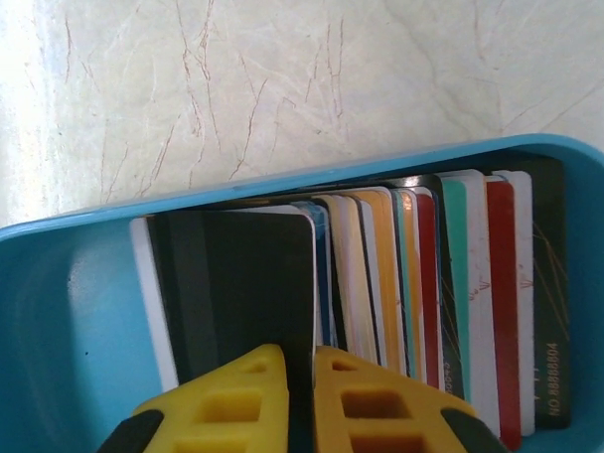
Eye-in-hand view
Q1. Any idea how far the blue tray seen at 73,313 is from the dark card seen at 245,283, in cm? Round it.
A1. Around 7 centimeters.

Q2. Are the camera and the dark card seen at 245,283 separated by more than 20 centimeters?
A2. no

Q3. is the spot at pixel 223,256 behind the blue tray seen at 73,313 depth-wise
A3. no

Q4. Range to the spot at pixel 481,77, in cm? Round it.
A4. The camera is 14 centimeters from the spot at pixel 481,77.

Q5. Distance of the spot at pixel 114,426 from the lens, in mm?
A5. Maybe 131 millimeters.

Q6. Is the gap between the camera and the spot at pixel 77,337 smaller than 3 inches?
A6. no

